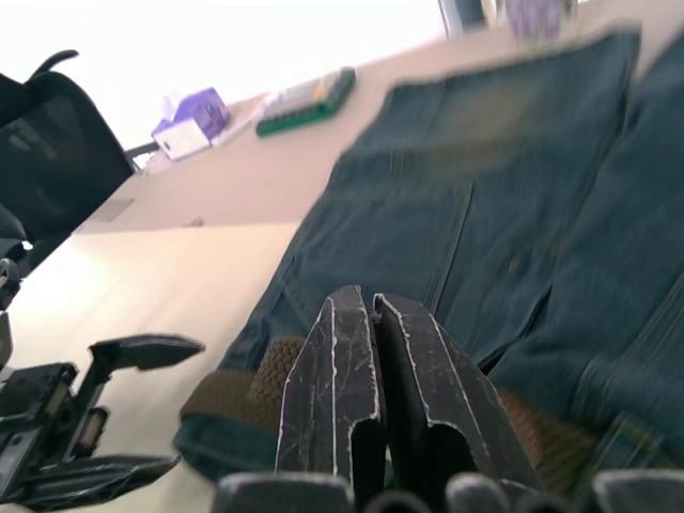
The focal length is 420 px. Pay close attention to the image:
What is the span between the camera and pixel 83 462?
21.1 cm

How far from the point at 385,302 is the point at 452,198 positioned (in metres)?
0.264

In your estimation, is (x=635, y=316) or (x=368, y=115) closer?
(x=635, y=316)

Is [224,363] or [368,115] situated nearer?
[224,363]

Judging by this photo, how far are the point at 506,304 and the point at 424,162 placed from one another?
184mm

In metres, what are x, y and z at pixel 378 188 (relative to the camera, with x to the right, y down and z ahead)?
(0.034, -0.064, 0.387)

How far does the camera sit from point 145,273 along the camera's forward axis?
1.592ft

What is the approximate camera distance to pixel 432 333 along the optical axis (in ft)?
0.240

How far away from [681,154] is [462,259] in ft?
0.479

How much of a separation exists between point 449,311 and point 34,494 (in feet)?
0.774

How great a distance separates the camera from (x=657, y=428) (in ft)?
0.566

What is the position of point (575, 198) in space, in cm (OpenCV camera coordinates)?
(14.9, -3.8, 26.4)

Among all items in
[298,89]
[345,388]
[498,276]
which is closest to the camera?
[345,388]

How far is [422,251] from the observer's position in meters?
0.303

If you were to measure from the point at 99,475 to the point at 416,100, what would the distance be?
0.451 m

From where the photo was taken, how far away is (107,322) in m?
0.442

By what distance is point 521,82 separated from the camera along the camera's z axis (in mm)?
404

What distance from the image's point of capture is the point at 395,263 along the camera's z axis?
12.15 inches

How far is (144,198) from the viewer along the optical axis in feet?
2.271

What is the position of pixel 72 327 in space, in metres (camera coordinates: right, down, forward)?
(-0.305, 0.079, 0.469)

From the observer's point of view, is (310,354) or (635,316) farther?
(635,316)

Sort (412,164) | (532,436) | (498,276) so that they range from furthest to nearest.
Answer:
(412,164), (498,276), (532,436)

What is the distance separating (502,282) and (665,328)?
8.0cm
